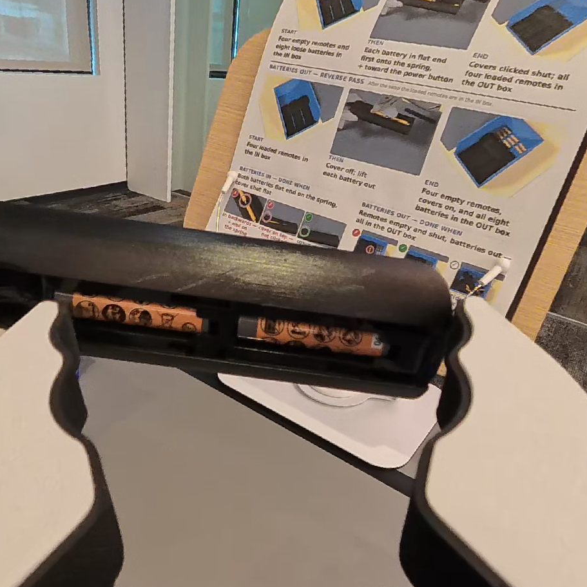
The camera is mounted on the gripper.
> Has the spot at (397,535) got more than 50 cm of space between it and the camera?
no
> Does the spot at (198,384) fall at a range of less than 80 cm from the camera?
yes
> Give the 3D distance separating the spot at (198,384) and the spot at (199,107). Use a full sentence.
Between the spot at (198,384) and the spot at (199,107), the distance is 347.7 cm.
> camera to the spot at (129,58) distance pls
Use a full sentence.
Relative to the camera, the spot at (129,58) sits at a depth of 341.2 cm.
> depth of the spot at (106,250)
Use a full sentence.
Seen from the camera, the spot at (106,250) lies at a depth of 13.3 cm.
> Camera-to-spot at (26,303) range? Use a full sentence.
The spot at (26,303) has a depth from the camera of 13.9 cm.
